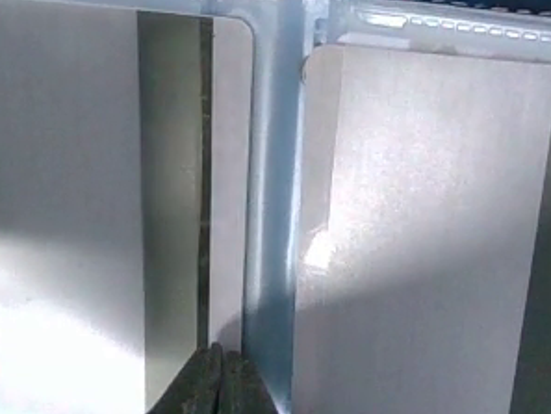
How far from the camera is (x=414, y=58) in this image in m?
0.108

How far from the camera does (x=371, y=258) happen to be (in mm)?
119

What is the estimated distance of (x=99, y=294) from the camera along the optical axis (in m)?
0.149

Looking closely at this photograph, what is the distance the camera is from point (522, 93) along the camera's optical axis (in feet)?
0.337

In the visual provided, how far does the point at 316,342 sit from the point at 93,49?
0.060m

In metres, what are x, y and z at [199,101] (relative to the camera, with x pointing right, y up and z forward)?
(-0.012, 0.016, 0.128)

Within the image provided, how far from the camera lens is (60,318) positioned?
15.5 cm

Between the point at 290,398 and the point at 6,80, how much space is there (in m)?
0.073

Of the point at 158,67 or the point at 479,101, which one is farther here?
the point at 158,67

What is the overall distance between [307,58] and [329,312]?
0.126 ft

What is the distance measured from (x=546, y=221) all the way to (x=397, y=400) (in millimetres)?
36

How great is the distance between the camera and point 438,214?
4.41 inches

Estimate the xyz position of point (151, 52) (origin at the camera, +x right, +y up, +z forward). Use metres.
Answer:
(-0.020, 0.024, 0.129)

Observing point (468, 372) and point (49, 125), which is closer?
point (468, 372)

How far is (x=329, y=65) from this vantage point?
0.374 feet

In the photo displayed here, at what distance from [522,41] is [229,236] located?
5.5 centimetres

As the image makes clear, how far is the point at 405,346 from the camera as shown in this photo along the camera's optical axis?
119 mm

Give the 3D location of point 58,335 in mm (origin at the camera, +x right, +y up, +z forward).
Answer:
(-43, -25, 156)

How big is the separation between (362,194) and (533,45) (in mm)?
30

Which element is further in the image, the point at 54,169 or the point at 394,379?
the point at 54,169

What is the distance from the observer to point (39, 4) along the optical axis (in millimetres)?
133
